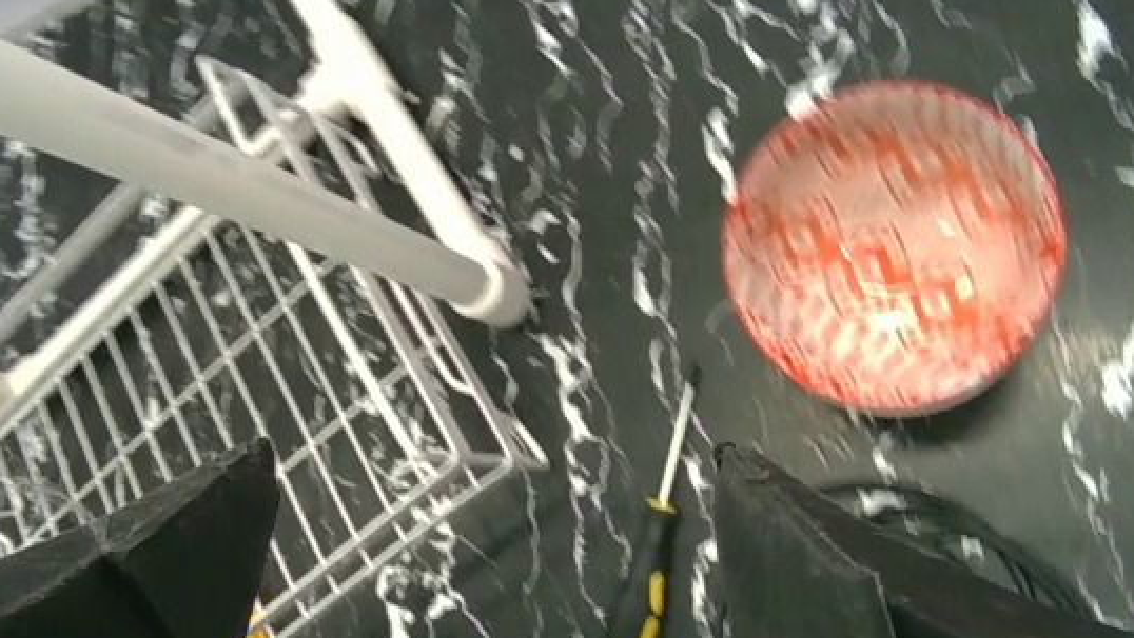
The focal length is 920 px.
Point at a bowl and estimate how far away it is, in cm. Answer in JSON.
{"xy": [896, 232], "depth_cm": 37.4}
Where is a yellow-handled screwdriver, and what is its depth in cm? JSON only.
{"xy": [635, 613], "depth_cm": 45.2}
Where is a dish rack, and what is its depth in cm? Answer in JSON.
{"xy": [251, 337], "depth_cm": 61.2}
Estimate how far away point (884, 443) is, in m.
0.435
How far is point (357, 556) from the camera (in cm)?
55.7
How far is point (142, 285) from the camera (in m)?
0.631
